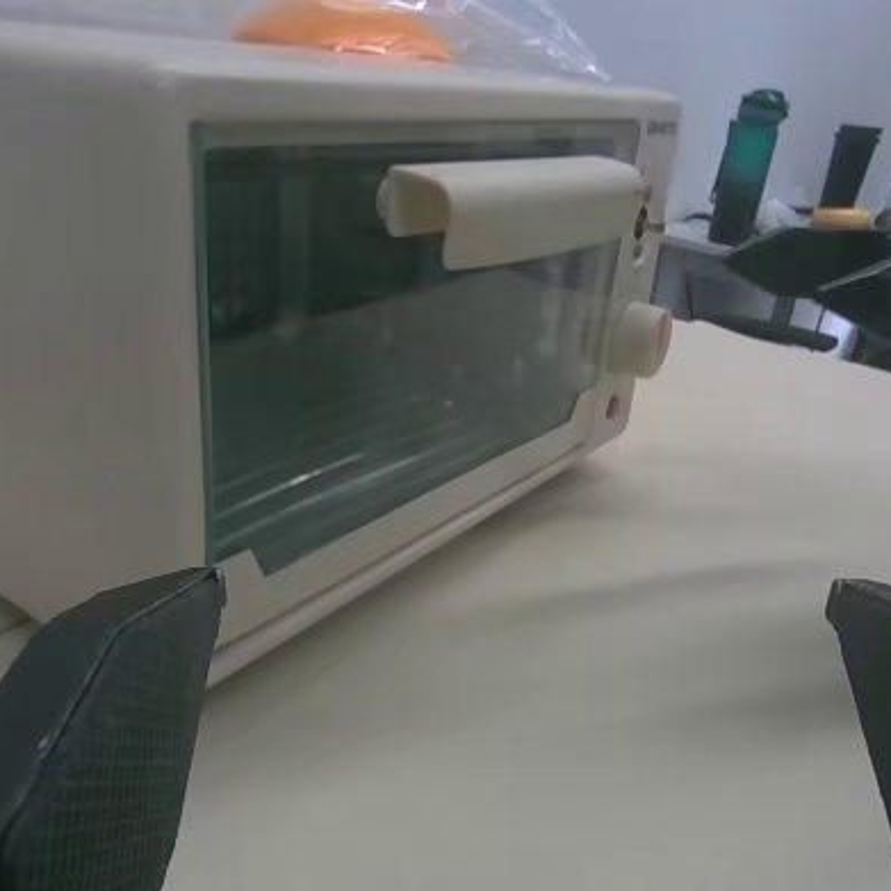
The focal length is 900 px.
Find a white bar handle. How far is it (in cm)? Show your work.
Position in the image: (500, 210)
Edge pixels: (509, 159), (514, 260)
Size in pixels = √((514 − 509)² + (260 − 159)²) = 101 px
Actual size ≈ 3.0 cm
Distance from the camera = focal length × actual size / size in pixels = 900 × 3.0 / 101 = 26.7 cm
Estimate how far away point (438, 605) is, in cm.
35.9
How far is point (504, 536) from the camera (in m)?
0.41
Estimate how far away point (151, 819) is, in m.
0.08
